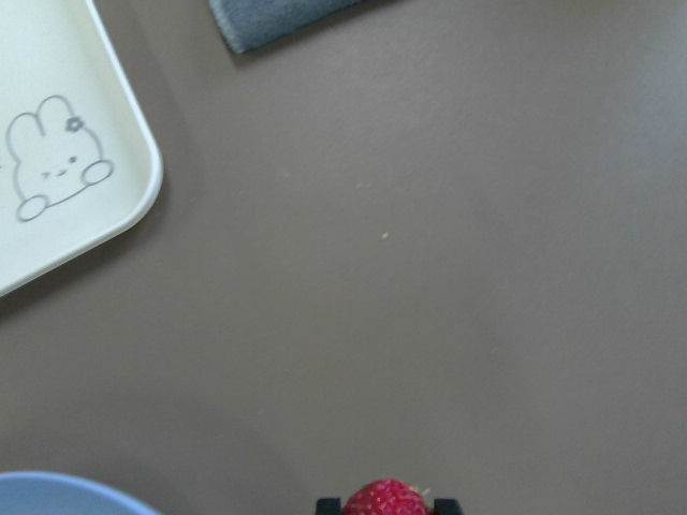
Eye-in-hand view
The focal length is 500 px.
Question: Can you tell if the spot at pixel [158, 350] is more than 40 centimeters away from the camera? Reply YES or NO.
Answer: NO

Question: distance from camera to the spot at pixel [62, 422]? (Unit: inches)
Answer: 9.8

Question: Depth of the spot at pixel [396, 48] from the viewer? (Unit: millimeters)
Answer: 258

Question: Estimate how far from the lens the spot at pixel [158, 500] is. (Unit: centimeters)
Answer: 23.4

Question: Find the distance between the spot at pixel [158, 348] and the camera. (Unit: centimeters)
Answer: 24.8

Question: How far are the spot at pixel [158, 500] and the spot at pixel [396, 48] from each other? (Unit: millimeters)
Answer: 252

